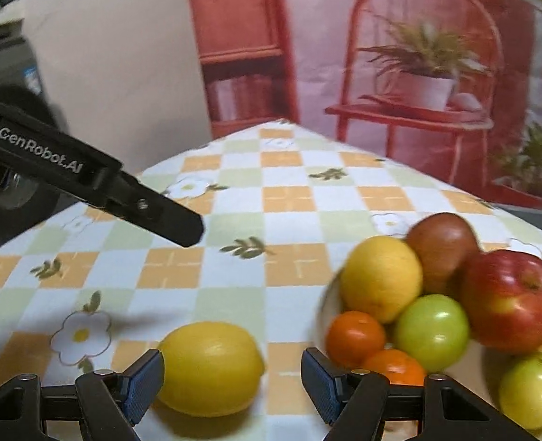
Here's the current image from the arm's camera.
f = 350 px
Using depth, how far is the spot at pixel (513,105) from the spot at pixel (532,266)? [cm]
84.0 centimetres
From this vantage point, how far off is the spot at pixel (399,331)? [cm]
19.3 centimetres
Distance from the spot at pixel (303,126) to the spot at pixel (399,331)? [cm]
69.3 centimetres
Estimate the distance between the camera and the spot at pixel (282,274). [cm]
28.6 centimetres
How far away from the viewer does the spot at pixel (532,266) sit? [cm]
16.2 centimetres
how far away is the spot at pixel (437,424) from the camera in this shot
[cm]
6.1 centimetres
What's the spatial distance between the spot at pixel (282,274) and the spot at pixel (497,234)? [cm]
24.1 centimetres
